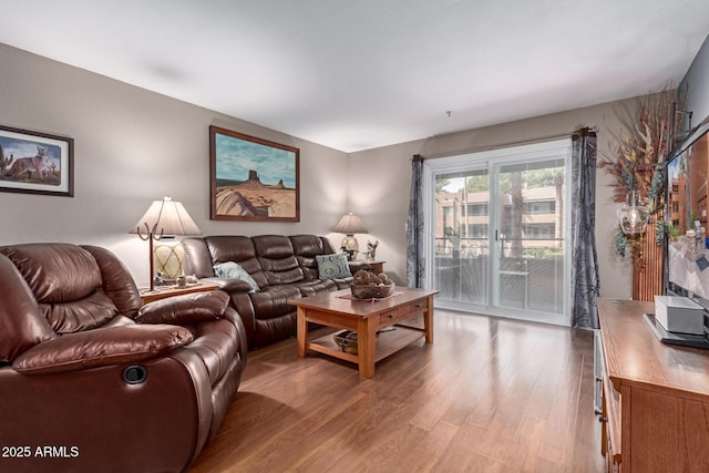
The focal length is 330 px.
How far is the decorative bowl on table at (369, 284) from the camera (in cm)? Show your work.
Edge pixels: (350, 285), (394, 285)
Physical size: about 37.9 cm
Size in the image = 394 - 350 = 44 px
Distance from the camera = focal length * physical size / size in the image = 330 * 37.9 / 44 = 284.2 cm
